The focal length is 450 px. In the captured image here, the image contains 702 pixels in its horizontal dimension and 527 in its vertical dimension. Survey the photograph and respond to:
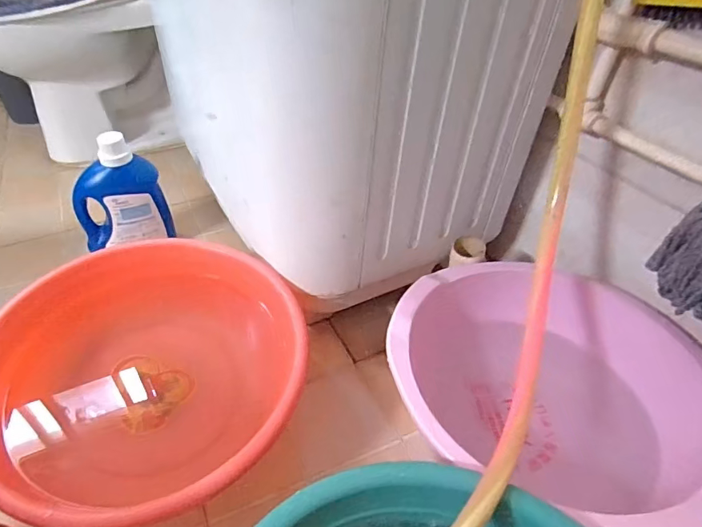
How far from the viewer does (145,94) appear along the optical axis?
1.25 metres

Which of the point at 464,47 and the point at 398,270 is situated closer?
the point at 464,47

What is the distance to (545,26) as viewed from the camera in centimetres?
61.4

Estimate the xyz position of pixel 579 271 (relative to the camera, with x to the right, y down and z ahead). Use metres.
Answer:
(0.375, 0.014, 0.829)

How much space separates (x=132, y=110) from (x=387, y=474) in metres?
1.23

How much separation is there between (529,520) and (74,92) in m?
1.37

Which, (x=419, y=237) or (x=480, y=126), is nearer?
(x=480, y=126)

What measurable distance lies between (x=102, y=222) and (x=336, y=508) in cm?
79.4

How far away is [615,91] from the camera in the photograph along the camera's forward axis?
0.70 m

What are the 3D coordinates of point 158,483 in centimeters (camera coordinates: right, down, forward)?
(-25.9, 29.5, 57.0)

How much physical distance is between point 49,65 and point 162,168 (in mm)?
387

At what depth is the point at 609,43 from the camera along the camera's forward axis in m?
0.64

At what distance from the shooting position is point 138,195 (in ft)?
2.81

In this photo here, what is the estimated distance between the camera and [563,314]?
0.75 metres

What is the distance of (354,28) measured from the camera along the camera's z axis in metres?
0.51

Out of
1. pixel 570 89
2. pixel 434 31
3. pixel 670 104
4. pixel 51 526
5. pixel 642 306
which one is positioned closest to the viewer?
pixel 51 526

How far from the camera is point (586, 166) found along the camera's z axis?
77.7 centimetres

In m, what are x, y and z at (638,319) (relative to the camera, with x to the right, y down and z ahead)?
(0.406, 0.082, 0.719)

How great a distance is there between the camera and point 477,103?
0.64 m

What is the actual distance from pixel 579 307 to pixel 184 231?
0.79 m

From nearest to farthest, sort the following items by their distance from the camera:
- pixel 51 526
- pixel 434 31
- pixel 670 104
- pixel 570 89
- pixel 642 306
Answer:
pixel 51 526 → pixel 434 31 → pixel 570 89 → pixel 670 104 → pixel 642 306

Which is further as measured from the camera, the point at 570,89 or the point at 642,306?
the point at 642,306

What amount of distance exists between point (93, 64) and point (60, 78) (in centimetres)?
9.9
